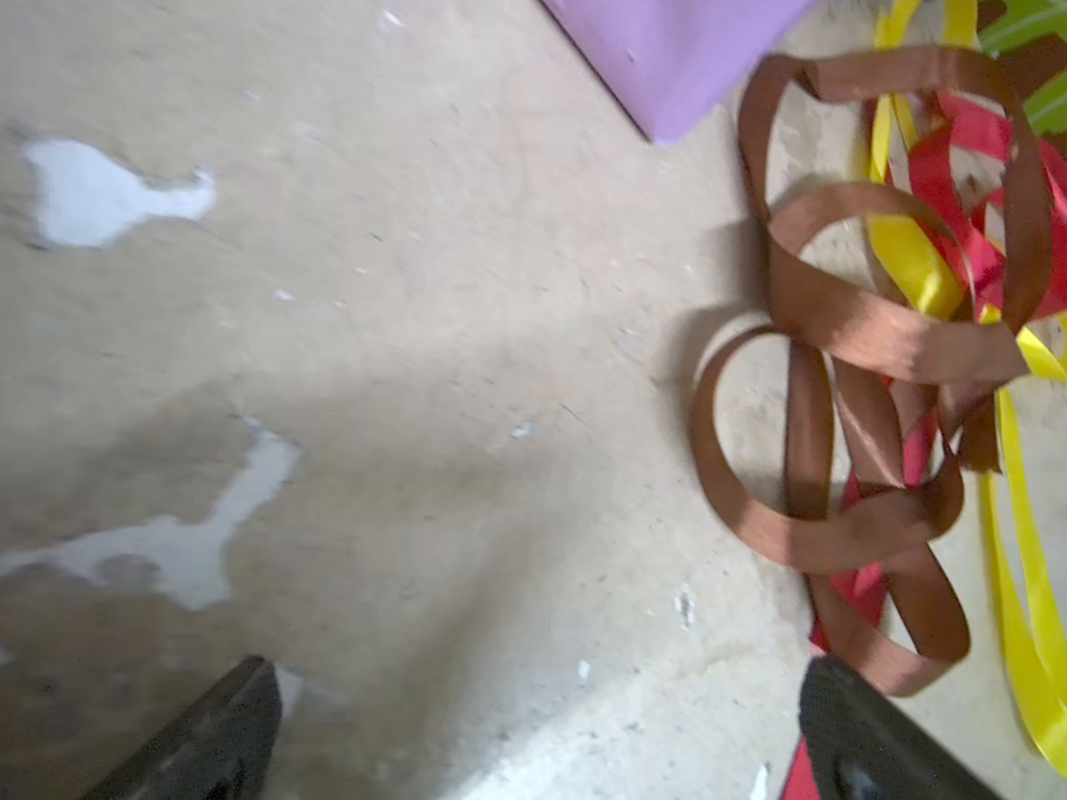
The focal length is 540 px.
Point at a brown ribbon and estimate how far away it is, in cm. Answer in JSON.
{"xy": [913, 364], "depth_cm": 17.7}
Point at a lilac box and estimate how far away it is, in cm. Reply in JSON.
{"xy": [672, 16], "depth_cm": 15.4}
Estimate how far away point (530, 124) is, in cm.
16.6
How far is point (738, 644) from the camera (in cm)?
16.7
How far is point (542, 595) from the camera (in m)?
0.137
